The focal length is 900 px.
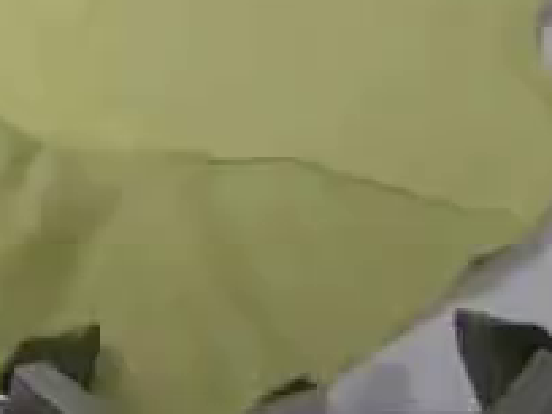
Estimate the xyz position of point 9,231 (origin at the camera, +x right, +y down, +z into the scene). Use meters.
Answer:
(-0.082, 0.007, 0.275)

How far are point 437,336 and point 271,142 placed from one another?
11.5cm

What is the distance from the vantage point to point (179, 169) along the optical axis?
31.8 centimetres

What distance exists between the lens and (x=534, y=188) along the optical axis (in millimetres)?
330

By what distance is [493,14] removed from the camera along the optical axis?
0.48 m

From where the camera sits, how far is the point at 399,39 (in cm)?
43.9

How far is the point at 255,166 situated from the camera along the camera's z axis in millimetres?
324

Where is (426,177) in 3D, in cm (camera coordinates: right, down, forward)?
(5.5, -1.1, 33.2)

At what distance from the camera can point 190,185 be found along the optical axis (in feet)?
1.01

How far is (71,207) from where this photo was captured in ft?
0.95

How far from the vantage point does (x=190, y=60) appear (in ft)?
1.30

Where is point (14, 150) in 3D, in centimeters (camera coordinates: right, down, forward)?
(-9.1, -2.0, 31.1)

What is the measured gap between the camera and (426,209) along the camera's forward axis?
309mm

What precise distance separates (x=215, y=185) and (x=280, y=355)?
0.08m
